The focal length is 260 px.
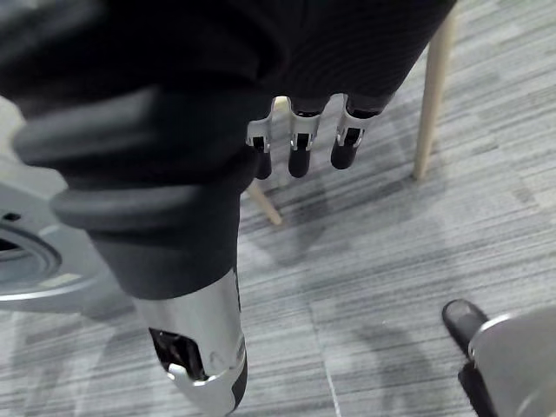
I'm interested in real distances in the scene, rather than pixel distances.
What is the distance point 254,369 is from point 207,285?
0.615 meters

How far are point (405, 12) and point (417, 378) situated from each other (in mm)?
594

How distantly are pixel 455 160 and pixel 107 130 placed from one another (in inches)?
27.45

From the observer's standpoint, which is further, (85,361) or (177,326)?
(85,361)

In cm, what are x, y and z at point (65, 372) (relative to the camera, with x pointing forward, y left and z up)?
(77.4, 61.2, -45.9)

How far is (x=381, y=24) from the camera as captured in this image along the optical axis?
0.064 metres

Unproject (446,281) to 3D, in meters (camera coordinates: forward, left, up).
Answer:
(0.512, -0.343, -0.124)

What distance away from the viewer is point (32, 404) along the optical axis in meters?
0.780

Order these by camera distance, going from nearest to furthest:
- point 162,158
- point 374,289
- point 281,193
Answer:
point 162,158, point 374,289, point 281,193

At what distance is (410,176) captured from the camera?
599 mm

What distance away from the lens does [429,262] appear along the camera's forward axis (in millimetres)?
532

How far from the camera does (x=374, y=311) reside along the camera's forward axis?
1.770ft

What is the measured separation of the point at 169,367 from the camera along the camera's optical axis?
8.2cm

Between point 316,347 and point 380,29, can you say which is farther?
point 316,347

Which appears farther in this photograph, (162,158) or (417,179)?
(417,179)

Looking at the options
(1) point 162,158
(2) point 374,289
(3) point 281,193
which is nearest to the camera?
(1) point 162,158

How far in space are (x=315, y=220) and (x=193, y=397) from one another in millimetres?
575

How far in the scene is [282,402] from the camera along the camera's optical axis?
545 mm

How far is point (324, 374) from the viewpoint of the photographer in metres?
0.535

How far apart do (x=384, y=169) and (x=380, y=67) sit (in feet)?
1.980

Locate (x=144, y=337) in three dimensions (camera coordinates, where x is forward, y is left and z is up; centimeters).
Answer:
(71.4, 34.3, -32.4)

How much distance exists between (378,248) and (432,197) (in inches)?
6.26

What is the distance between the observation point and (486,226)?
51.7 centimetres
